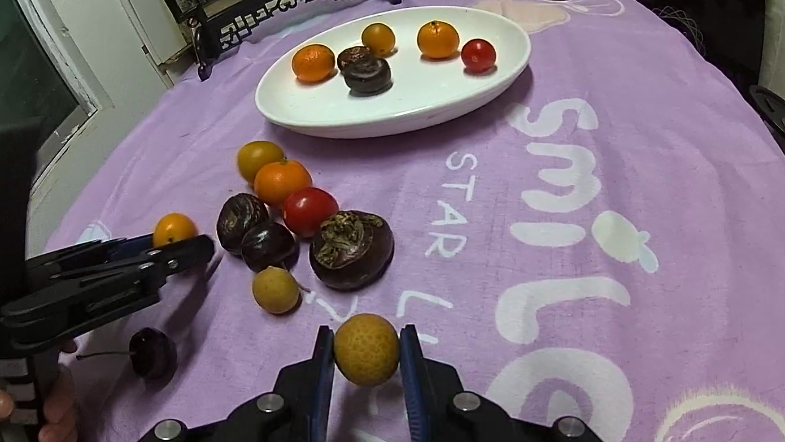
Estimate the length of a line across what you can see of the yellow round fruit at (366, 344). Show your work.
Actual span ~ 2.5 cm
Endpoints: (366, 313), (366, 386)
Span in pixels = 386 - 313 = 73 px
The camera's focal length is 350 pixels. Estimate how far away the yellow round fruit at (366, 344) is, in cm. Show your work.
Depth = focal length * actual span / span in pixels = 350 * 2.5 / 73 = 12.0 cm
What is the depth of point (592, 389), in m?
0.110
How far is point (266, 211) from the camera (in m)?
0.210
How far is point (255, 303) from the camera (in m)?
0.189
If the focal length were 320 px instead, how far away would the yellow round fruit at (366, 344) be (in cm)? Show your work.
Depth = focal length * actual span / span in pixels = 320 * 2.5 / 73 = 11.0 cm
